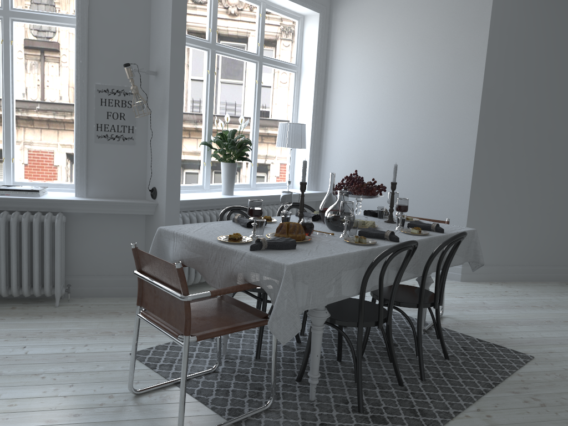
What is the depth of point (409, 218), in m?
3.83
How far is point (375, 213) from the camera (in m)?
3.95
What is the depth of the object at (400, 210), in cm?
331.8
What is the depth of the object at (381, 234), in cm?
296.7
